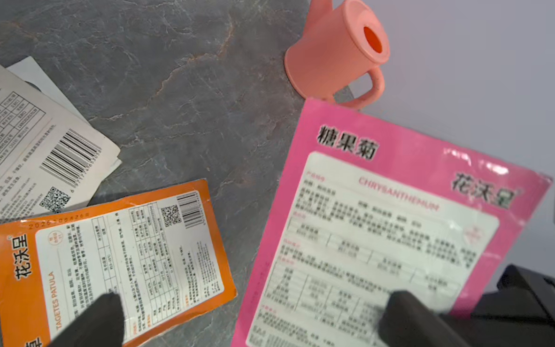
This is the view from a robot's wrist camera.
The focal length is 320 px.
- State how much farther from the camera point (45, 230) is than point (273, 248). Answer in centimetres. Just the number.
= 5.8
- Guess how far point (401, 149) is from the lens. Answer in centimetres. Just the number.
= 13.7
- Depth of point (373, 253) from the viewer? Answer in centimetres. Just the number.
= 15.3
- Relative to point (363, 142), how far back does point (225, 186) sit? Answer in centimetres. Just the number.
= 20.6
